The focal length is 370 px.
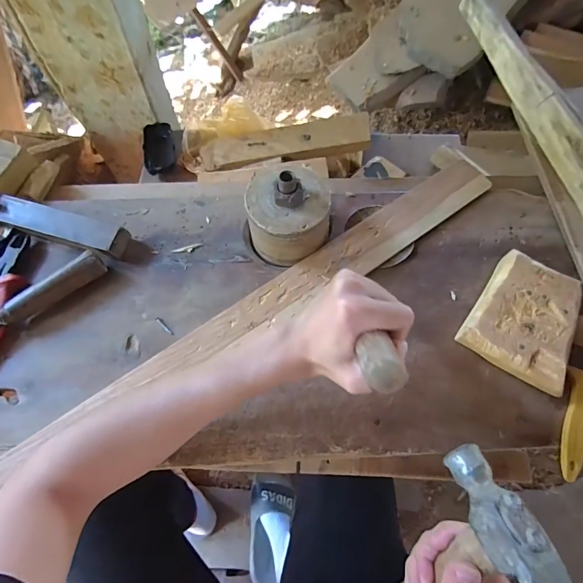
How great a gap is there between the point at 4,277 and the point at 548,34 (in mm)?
2045

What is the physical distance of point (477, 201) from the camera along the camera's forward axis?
51.1 cm

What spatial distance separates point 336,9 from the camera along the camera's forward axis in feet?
6.729

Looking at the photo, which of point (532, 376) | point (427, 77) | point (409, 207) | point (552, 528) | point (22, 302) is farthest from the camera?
point (427, 77)

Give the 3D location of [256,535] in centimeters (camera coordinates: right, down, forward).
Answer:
(-8.4, 59.8, 89.9)

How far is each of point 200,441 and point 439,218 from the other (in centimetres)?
40.5

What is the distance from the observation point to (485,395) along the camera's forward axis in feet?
1.313

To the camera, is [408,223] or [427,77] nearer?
[408,223]

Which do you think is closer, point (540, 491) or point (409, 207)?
point (409, 207)

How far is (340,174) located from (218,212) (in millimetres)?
242

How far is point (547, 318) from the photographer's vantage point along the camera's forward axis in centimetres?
39.4

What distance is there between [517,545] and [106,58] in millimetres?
775

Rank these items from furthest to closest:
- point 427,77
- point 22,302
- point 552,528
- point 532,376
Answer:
1. point 427,77
2. point 552,528
3. point 22,302
4. point 532,376

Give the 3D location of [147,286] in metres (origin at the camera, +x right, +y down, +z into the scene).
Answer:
(-0.183, -0.007, 0.469)

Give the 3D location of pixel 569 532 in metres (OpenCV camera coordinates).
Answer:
(0.719, 0.625, 0.952)

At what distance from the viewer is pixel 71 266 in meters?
0.444

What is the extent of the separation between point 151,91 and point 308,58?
4.689 feet

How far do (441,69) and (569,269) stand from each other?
4.015 feet

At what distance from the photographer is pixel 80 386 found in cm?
41.9

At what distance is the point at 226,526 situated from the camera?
3.171 ft

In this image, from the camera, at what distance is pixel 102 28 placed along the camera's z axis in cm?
54.6

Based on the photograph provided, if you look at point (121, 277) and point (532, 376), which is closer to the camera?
point (532, 376)

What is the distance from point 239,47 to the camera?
2071 millimetres
